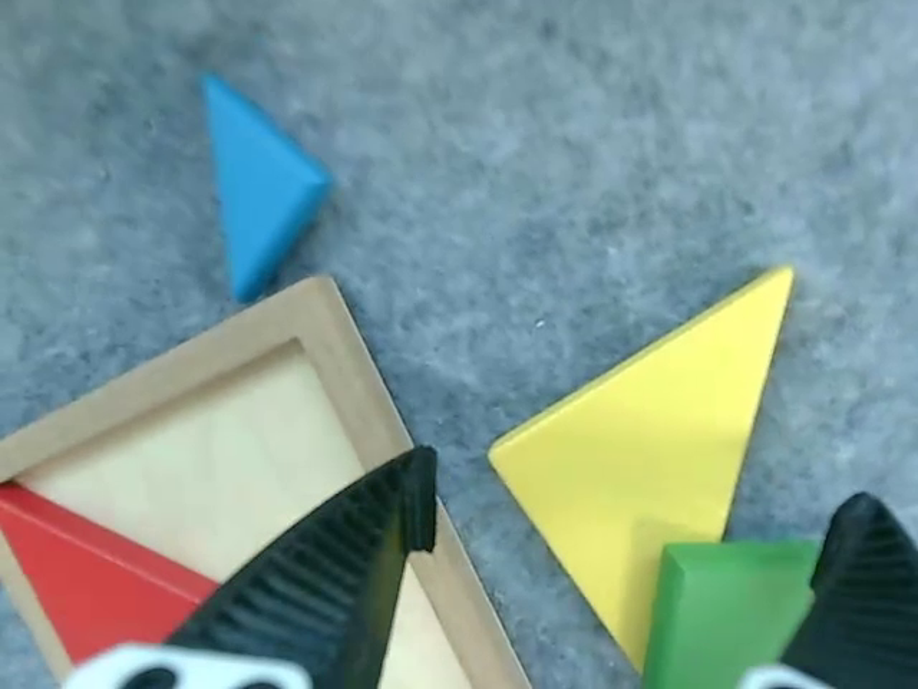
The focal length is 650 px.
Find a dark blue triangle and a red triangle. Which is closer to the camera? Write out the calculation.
Dark blue triangle: pixel (273, 187), depth: about 13.4 cm
Red triangle: pixel (106, 592), depth: about 16.2 cm
Comparison: 13.4 < 16.2
Closer to the camera: dark blue triangle
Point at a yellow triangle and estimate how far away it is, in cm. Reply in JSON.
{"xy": [626, 470], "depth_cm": 12.8}
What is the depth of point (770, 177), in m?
0.120
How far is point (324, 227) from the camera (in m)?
0.144
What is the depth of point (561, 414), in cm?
12.9
